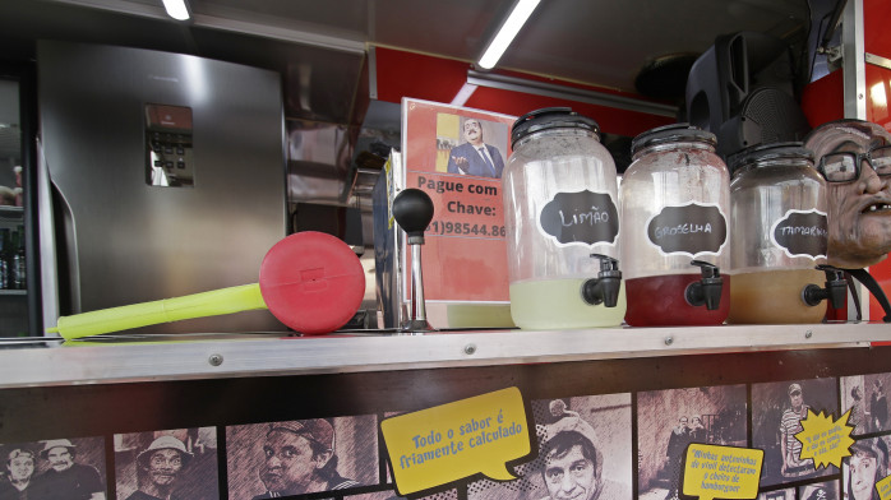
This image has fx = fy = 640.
Need depth of the glass beverage dispenser at (562, 225) from the camera. [cm] Leave out the unit.
Answer: 82.5
With the point at (310, 313) as zero, what's the depth of the beverage dispenser lid at (672, 137)? [cm] Leave out the unit.
Answer: 18.5
How far away does the point at (368, 445) sit from the point where this was shot? [cm] Leave out the unit.
Answer: 103.8
